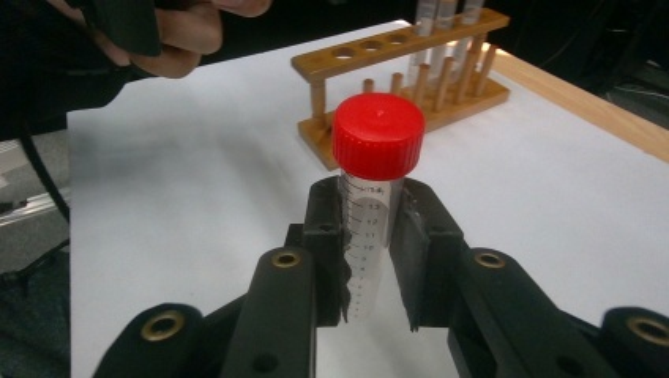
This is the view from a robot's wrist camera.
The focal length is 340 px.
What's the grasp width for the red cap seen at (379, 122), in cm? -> The estimated width of the red cap seen at (379, 122) is 1.7 centimetres.
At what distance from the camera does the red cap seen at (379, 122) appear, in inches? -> The estimated depth of the red cap seen at (379, 122) from the camera is 2.6 inches.
